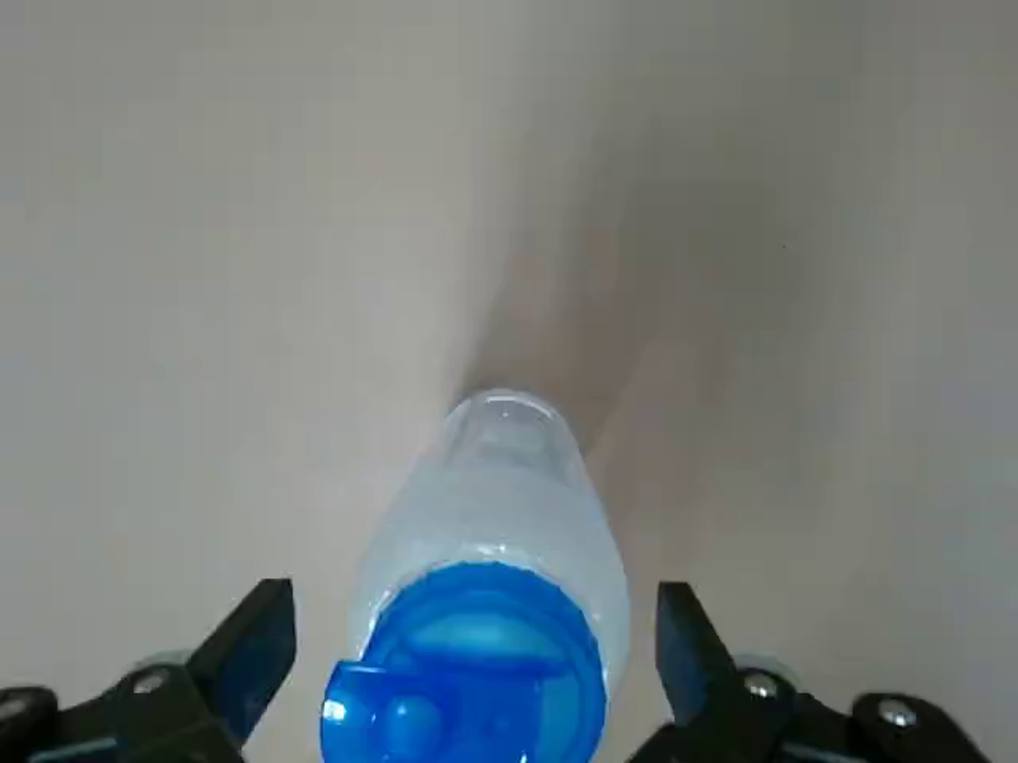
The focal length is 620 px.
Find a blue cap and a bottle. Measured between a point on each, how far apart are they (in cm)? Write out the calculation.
Blue cap: at (479, 668), depth ≈ 13.8 cm
Bottle: at (489, 608), depth ≈ 14.3 cm
Difference across the image ≈ 1.2 cm
Depth difference = 14.3 - 13.8 = 0.5 cm
Total distance = √(difference across the image² + depth difference²) = √(1.2² + 0.5²) = 1.3 cm
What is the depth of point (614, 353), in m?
0.38
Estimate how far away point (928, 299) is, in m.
0.37
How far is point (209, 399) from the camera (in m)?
0.38
